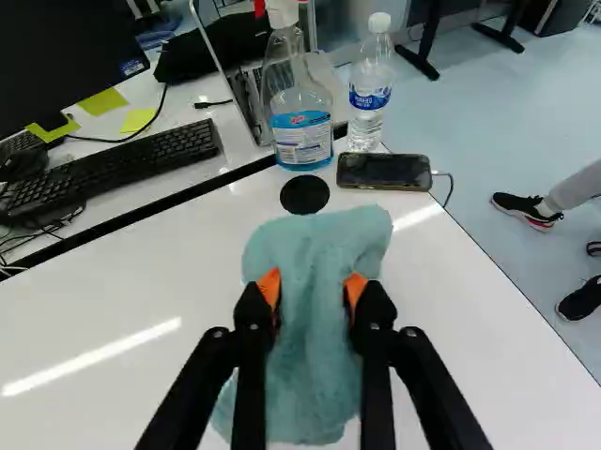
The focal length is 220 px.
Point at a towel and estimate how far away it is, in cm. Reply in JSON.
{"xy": [353, 247], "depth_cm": 14.3}
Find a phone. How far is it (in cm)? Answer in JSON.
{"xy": [363, 171], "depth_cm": 40.4}
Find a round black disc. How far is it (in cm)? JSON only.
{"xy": [305, 194], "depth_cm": 40.6}
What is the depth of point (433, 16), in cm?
156.4
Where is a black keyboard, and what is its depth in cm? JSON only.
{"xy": [78, 180], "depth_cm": 43.5}
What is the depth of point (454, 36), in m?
2.026
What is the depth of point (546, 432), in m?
0.226
